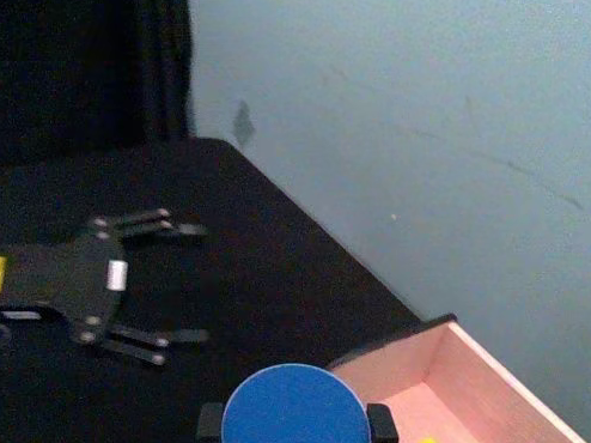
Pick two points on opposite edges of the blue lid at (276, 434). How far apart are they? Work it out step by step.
Actual size ≈ 4.7 cm
Edges: (221, 434), (369, 434)
Size in pixels = 369 - 221 = 148 px
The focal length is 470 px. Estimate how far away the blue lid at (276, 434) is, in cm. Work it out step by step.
Depth = focal length · actual size / size in pixels = 470 · 4.7 / 148 = 14.9 cm
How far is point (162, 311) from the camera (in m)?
0.462
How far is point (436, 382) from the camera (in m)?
0.297
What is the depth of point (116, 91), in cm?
81.2
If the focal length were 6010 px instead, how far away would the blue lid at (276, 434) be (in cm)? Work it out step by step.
Depth = focal length · actual size / size in pixels = 6010 · 4.7 / 148 = 190.9 cm
